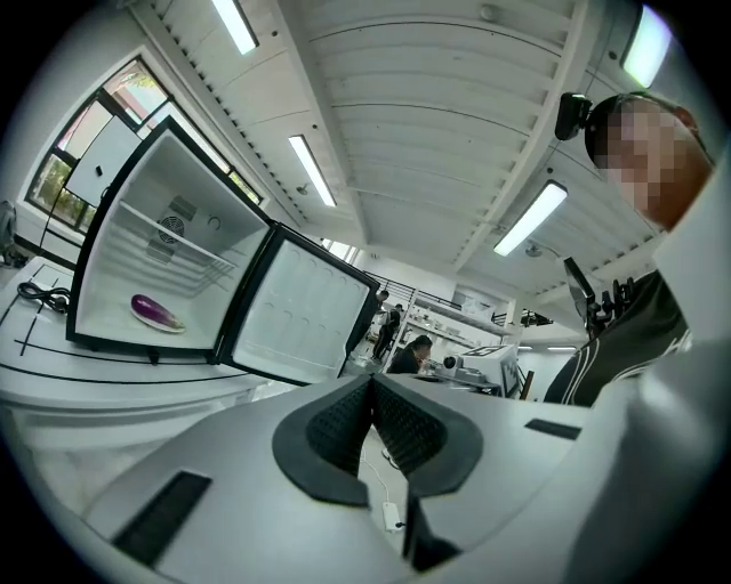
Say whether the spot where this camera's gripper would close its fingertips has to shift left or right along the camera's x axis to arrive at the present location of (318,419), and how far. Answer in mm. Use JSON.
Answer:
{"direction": "left", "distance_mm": 29}

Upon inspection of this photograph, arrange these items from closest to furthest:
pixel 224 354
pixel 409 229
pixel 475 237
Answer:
pixel 224 354 < pixel 475 237 < pixel 409 229

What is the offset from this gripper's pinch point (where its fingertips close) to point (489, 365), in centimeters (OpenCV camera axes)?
(14.5, 4.0, 7.0)

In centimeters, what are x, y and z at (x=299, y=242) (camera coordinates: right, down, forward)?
(-21.5, -15.7, 52.0)

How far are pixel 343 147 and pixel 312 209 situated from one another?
2.180m

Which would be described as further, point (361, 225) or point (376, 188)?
point (361, 225)

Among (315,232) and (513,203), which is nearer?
(513,203)

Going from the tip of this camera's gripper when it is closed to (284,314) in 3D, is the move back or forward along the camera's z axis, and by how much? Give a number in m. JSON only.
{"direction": "forward", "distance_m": 0.403}

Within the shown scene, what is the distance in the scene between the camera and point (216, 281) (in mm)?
469

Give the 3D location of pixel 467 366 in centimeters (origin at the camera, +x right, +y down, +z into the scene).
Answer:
(13.8, 10.4, 20.7)

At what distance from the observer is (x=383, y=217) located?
120.41 inches

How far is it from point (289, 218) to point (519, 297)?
566.8 centimetres

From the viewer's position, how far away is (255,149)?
2.270m

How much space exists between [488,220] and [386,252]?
2.334 m

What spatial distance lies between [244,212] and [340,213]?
11.201ft

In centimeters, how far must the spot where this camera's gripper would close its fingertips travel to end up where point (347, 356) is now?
54.8

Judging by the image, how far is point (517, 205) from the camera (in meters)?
1.491

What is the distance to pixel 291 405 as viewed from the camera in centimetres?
6.7

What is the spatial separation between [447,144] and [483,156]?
1.282 ft

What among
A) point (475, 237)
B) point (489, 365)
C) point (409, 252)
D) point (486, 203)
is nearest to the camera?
point (489, 365)

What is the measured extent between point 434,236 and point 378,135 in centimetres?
194.6

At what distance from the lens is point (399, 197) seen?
7.777 ft

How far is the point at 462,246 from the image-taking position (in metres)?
2.855

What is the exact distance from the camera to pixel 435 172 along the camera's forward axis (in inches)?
68.52

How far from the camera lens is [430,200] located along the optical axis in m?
2.200

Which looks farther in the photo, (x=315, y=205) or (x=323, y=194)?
(x=315, y=205)

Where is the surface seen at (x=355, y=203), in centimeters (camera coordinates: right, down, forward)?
(-19.7, -152.7, 280.3)
